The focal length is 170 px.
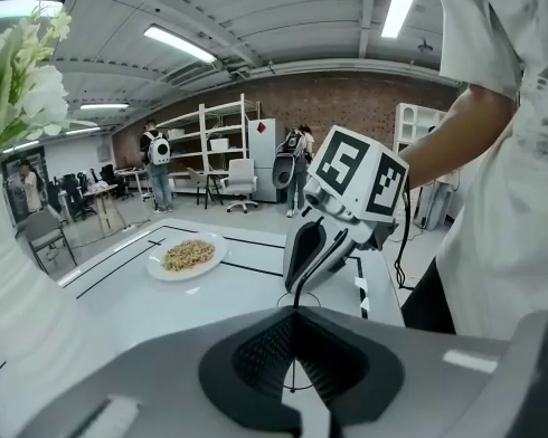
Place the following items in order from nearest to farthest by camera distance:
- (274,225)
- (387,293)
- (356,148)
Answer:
1. (356,148)
2. (387,293)
3. (274,225)

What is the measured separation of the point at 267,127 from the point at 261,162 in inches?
24.95

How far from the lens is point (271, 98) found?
309.0 centimetres

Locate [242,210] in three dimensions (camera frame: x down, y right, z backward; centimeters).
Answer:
(-15.1, -57.0, -299.1)

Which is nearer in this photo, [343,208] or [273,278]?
[343,208]

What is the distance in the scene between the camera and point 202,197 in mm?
3747

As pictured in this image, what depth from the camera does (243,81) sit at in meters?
3.090

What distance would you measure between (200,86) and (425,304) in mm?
4897

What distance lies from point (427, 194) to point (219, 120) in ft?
14.093

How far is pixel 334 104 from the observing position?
8.967 ft

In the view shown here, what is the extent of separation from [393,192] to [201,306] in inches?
10.33

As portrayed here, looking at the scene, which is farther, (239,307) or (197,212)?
(197,212)

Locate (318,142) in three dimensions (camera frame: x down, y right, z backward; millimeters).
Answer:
(-1549, 861, -3124)

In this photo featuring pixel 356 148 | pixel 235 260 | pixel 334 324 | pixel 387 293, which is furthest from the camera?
pixel 235 260

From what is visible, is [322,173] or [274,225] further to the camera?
[274,225]

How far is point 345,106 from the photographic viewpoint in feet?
8.810

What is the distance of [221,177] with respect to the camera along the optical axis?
3502 millimetres

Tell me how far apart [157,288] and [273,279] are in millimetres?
184

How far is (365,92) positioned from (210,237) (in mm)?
3688

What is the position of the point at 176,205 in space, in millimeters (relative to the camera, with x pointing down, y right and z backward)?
(-309, -2136, -3450)

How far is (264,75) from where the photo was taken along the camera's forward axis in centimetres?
281.0

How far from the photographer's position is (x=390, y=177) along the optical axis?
0.130m

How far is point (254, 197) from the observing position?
335.3 centimetres
